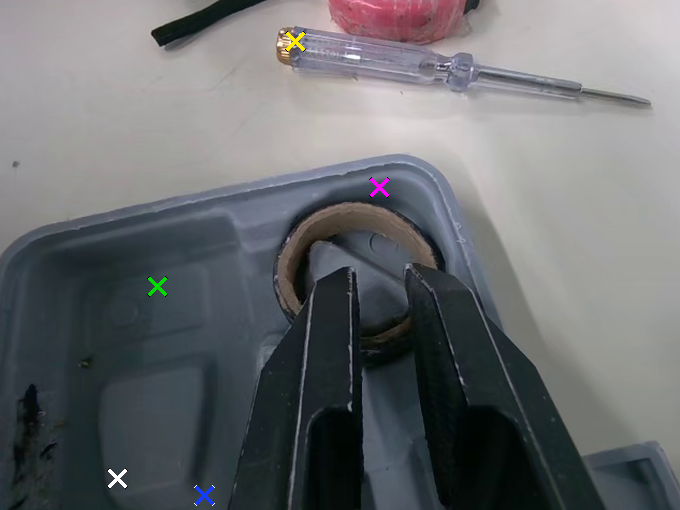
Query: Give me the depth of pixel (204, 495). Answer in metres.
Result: I'd say 0.089 m.
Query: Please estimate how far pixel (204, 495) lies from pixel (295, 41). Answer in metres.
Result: About 0.139 m.
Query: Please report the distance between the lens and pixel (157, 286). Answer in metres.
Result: Estimated at 0.114 m.
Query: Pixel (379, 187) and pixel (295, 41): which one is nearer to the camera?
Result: Pixel (379, 187) is the nearer one.
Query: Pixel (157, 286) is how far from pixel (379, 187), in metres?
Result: About 0.067 m.
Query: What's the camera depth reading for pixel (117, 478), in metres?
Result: Roughly 0.092 m from the viewpoint.
